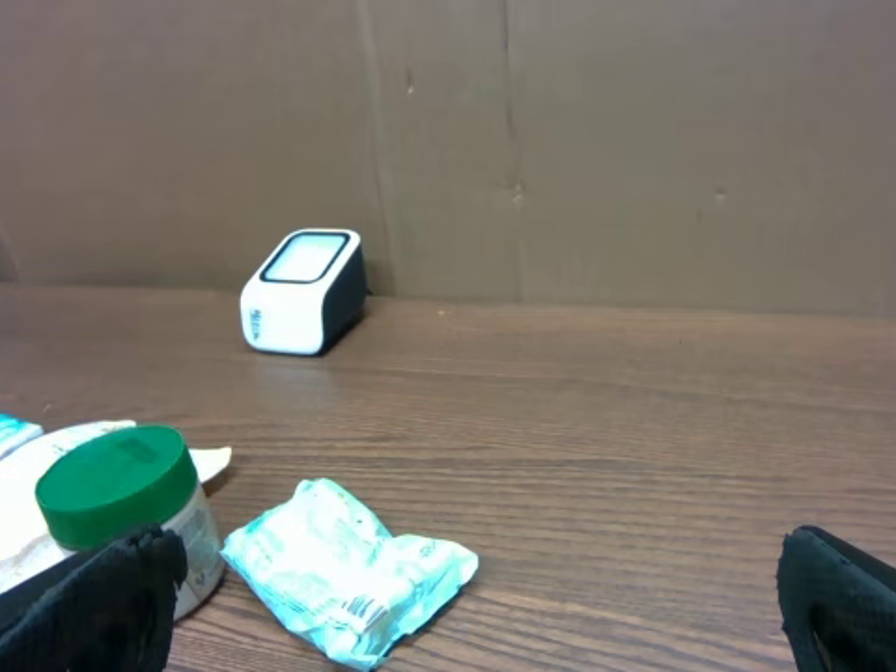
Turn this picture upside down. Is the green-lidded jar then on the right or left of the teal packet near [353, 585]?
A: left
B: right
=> B
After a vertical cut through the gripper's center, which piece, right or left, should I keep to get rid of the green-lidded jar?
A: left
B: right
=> B
